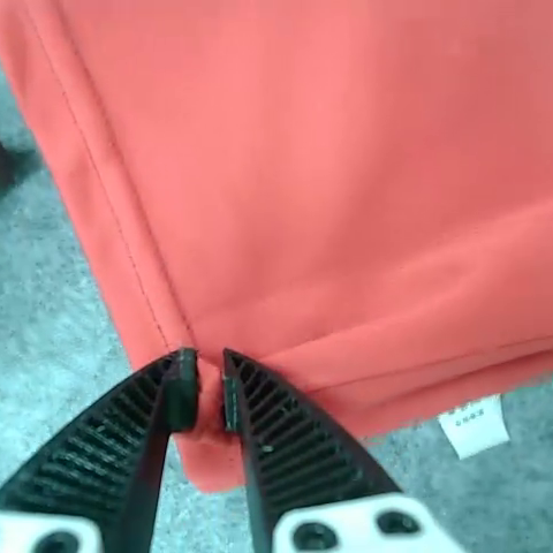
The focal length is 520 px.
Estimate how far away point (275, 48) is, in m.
0.121
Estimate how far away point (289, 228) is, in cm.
12.3
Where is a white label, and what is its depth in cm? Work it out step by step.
Location: (475, 421)
Endpoints: (447, 438), (503, 416)
Apparent size = √((503 - 447)² + (438 - 416)²) = 60 px
Physical size ≈ 1.6 cm
Distance from the camera = focal length × physical size / apparent size = 520 × 1.6 / 60 = 13.9 cm
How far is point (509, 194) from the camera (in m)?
0.119
